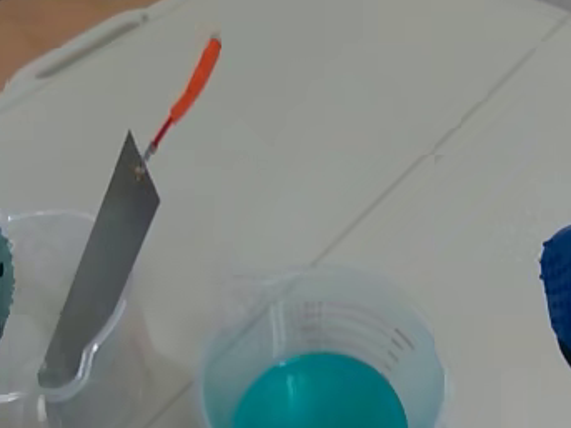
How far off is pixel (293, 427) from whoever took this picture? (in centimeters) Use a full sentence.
Measured from the camera, pixel (293, 427) is 29.2 centimeters away.

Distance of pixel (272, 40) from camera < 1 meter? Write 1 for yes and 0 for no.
1

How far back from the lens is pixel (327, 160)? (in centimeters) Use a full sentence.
Relative to the camera, pixel (327, 160) sits at a depth of 44.1 centimeters.

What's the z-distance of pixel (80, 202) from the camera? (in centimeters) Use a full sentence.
From the lens, pixel (80, 202) is about 42.4 centimeters away.

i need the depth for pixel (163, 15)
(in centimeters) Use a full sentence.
From where the picture was taken, pixel (163, 15) is about 54.4 centimeters away.

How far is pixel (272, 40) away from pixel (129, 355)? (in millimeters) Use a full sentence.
distance from pixel (272, 40) to pixel (129, 355) is roughly 297 millimeters

